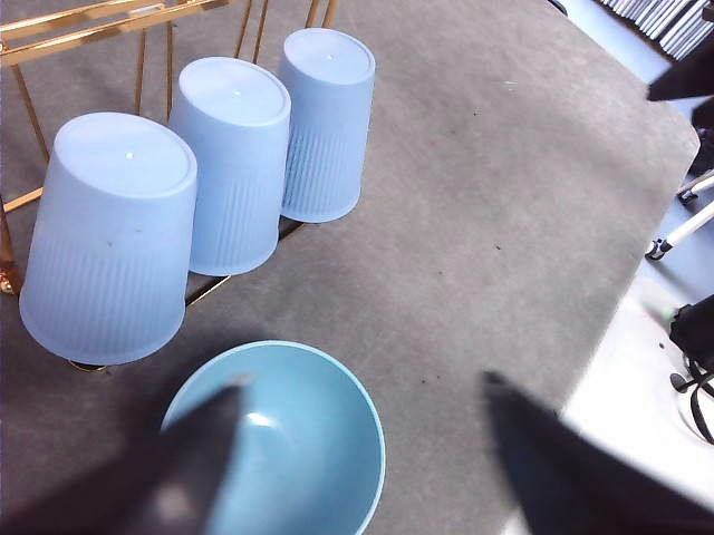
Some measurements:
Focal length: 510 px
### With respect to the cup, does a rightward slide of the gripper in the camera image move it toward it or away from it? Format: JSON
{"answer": "away from it"}

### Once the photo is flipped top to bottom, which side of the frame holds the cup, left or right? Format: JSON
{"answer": "left"}

